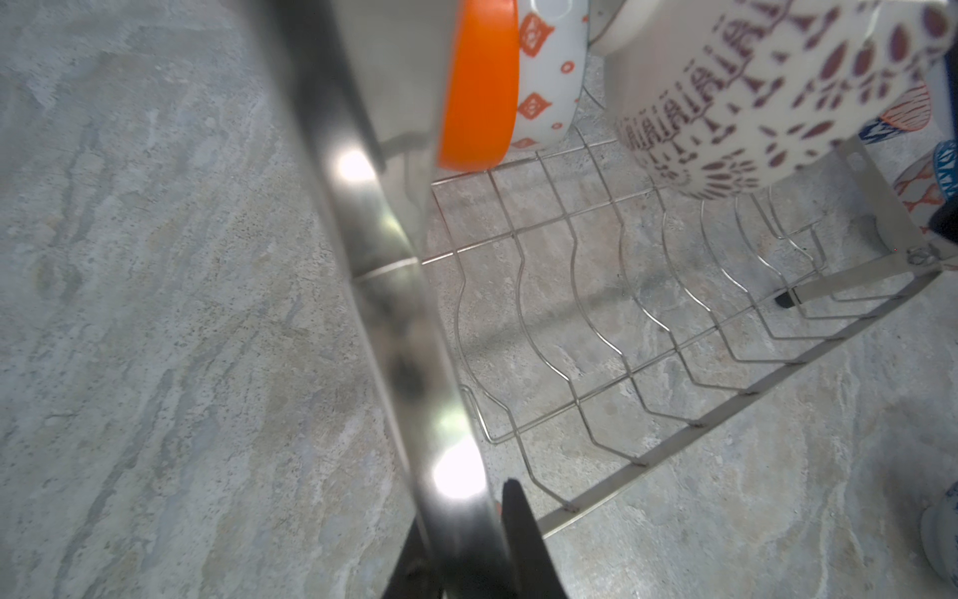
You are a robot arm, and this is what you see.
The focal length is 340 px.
Where is the dish rack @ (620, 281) left-right relative to the gripper fingers, and how far, in millimeters? Format: JSON Count left as positive.
=> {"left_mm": -113}
Does the TCP fall short of the dish rack after 100 mm along its heading? Format: JSON
=> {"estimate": true}
